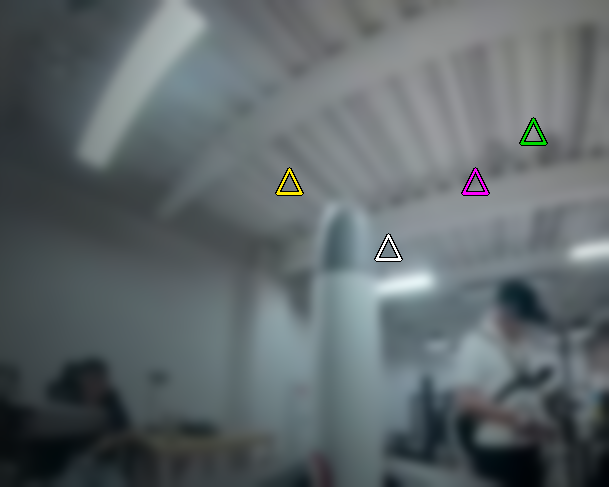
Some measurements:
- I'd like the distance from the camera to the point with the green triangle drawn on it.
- 8.5ft
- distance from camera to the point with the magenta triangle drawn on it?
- 11.4ft
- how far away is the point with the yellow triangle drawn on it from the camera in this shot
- 13.1ft
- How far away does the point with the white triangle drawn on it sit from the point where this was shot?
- 17.6ft
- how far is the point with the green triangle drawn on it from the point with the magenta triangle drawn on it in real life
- 3.6ft
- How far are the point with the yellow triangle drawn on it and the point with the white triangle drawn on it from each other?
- 8.4ft
